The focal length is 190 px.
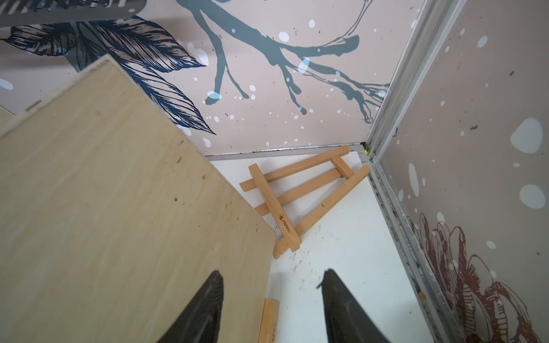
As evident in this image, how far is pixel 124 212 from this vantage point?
0.420 ft

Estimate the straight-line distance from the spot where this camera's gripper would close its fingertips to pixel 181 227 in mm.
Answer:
95

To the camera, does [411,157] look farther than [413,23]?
Yes

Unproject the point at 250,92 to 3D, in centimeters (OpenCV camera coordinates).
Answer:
(-5.0, -16.1, 42.8)

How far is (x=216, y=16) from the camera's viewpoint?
32.7 centimetres

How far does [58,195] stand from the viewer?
4.04 inches

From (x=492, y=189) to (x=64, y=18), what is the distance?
525mm

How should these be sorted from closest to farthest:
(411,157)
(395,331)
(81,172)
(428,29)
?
(81,172)
(395,331)
(428,29)
(411,157)

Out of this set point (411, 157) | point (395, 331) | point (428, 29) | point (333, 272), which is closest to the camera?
point (333, 272)

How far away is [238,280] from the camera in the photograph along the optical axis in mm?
214

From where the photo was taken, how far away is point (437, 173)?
342 millimetres

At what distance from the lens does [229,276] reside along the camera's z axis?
20.2cm

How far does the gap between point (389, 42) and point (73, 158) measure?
1.546ft

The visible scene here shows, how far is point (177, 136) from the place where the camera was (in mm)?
172

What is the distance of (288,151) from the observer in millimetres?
533

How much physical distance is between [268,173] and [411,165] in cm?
31.2

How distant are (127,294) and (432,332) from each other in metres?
0.409

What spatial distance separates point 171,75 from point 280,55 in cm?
22.6

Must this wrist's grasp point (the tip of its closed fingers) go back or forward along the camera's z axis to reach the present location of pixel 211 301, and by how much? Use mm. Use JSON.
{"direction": "back", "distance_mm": 17}

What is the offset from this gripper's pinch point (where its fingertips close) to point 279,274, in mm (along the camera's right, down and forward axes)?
(11, 125, 251)

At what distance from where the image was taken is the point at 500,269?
9.80 inches

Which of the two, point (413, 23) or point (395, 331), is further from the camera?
point (413, 23)

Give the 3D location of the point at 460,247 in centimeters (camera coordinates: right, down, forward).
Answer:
(29.9, 11.5, 30.6)

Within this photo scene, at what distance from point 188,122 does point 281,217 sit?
320mm

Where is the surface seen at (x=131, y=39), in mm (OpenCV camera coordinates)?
(-254, -218, 345)

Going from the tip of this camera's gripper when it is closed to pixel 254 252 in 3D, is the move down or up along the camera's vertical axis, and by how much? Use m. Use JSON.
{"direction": "down", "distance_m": 0.047}

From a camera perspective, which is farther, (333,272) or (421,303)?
(421,303)
